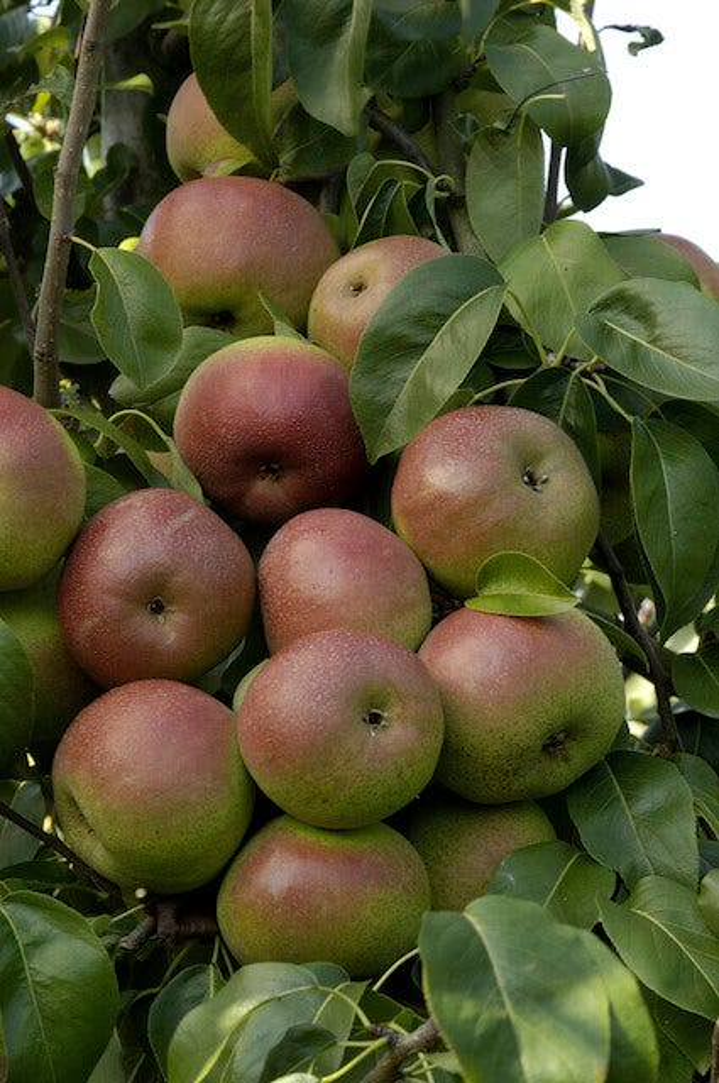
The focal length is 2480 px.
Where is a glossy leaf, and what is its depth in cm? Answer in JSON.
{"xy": [422, 347], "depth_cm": 90.1}
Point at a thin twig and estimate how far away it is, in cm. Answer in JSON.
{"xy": [643, 642], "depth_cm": 94.8}
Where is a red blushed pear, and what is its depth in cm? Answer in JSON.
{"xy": [153, 786], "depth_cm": 81.2}
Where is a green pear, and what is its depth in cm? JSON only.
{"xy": [323, 897], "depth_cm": 80.3}
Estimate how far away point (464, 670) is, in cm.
83.6
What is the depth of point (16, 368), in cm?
113.8
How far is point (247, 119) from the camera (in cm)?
99.1
